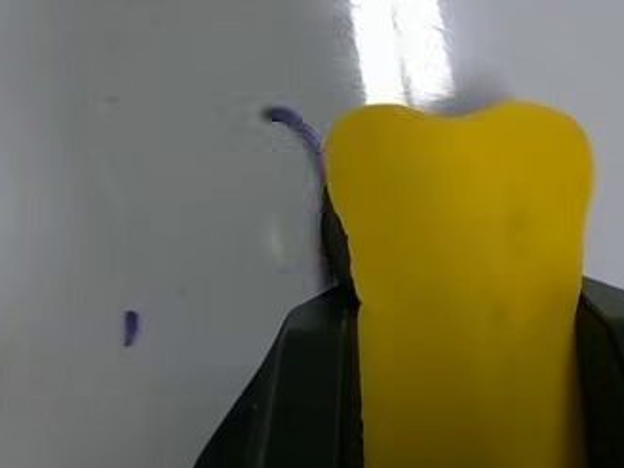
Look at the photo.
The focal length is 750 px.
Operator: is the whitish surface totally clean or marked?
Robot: marked, not totally clean
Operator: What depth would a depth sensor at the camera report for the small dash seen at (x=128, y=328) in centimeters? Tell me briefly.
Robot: Somewhere near 11.1 cm.
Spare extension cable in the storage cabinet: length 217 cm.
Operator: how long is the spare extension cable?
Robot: The spare extension cable is 217 cm long.
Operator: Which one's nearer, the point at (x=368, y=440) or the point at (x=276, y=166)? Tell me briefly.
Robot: The point at (x=368, y=440) is the nearer one.
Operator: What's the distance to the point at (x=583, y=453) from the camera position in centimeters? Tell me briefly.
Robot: 7.6 cm from the camera.
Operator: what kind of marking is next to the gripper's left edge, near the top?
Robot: a curved purple line
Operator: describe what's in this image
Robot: A yellow and black gripper is up close over a shiny whitish-grey surface that has a couple of purple marks on it.
